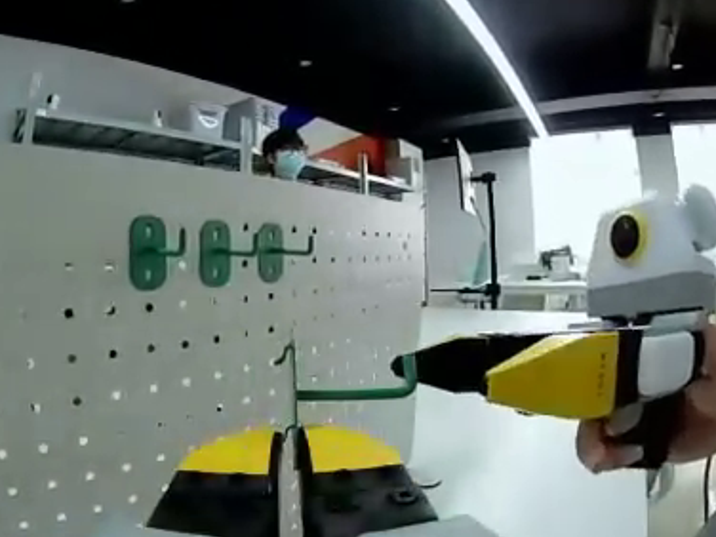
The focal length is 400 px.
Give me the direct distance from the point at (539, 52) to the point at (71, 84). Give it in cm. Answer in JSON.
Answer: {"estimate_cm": 411}
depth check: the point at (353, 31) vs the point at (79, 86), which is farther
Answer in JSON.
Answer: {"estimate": "point at (353, 31)"}
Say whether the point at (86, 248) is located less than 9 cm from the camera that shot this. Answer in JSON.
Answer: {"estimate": false}
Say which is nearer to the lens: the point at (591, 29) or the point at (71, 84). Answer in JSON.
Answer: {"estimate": "point at (71, 84)"}
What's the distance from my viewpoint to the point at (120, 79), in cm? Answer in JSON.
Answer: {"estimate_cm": 230}
